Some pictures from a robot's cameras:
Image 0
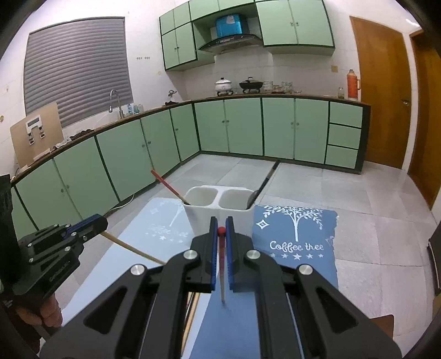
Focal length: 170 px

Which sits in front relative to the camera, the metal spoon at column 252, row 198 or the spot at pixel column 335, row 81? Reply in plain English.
Of the metal spoon at column 252, row 198 and the spot at pixel column 335, row 81, the shallower in depth is the metal spoon at column 252, row 198.
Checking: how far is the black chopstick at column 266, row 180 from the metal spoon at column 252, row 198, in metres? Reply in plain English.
The real-world distance between the black chopstick at column 266, row 180 and the metal spoon at column 252, row 198 is approximately 0.05 metres.
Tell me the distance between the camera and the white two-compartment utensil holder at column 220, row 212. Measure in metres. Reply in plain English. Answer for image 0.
The camera is separated from the white two-compartment utensil holder at column 220, row 212 by 0.32 metres.
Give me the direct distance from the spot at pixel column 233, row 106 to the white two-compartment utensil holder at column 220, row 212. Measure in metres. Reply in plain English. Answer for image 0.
The segment joining the spot at pixel column 233, row 106 and the white two-compartment utensil holder at column 220, row 212 has a length of 1.77 metres.
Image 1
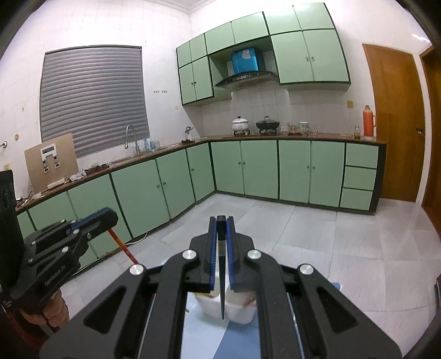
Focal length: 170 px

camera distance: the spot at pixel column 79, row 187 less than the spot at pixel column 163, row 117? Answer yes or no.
yes
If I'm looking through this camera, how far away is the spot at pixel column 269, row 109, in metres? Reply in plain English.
By my estimate, the spot at pixel column 269, row 109 is 2.11 metres from the camera.
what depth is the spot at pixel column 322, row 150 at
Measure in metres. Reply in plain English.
The distance between the lens and the spot at pixel column 322, row 150 is 1.43 metres.
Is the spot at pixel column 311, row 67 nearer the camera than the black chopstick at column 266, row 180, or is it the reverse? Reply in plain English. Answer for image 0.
Checking the spot at pixel column 311, row 67 against the black chopstick at column 266, row 180, the one with less depth is the black chopstick at column 266, row 180.
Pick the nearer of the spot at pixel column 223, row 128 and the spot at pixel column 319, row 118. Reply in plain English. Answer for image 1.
In the comparison between the spot at pixel column 223, row 128 and the spot at pixel column 319, row 118, the closer to the camera is the spot at pixel column 319, row 118.
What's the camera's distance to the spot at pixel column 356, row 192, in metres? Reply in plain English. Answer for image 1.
The spot at pixel column 356, row 192 appears at a camera distance of 1.31 metres.
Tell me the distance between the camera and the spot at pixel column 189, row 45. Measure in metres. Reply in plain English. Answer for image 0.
The distance from the camera to the spot at pixel column 189, row 45 is 1.72 metres.
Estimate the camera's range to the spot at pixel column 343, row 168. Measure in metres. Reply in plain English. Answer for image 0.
Seen from the camera, the spot at pixel column 343, row 168 lies at a depth of 1.50 metres.
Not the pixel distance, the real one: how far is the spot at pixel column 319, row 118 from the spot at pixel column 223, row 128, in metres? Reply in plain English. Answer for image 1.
The segment joining the spot at pixel column 319, row 118 and the spot at pixel column 223, row 128 has a length of 1.49 metres.
